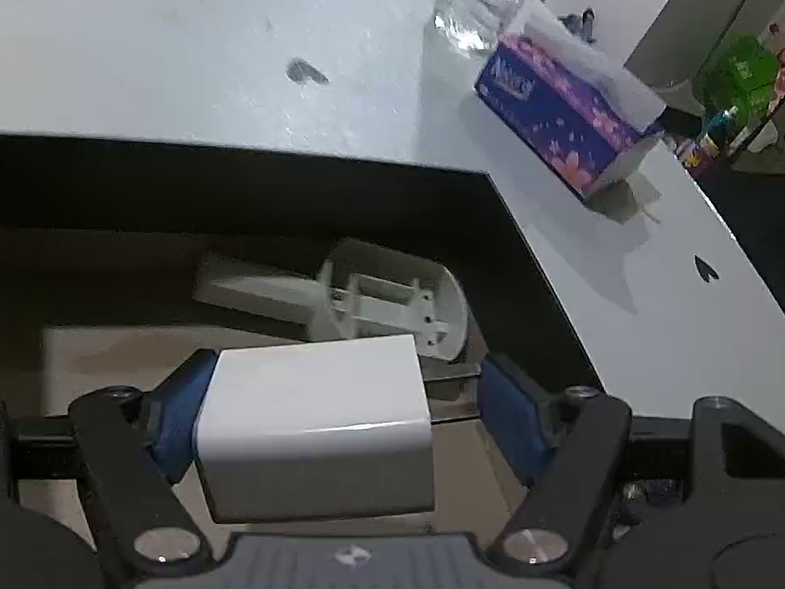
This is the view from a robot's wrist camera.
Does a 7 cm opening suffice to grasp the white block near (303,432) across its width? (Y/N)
Y
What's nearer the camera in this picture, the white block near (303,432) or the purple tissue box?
The white block
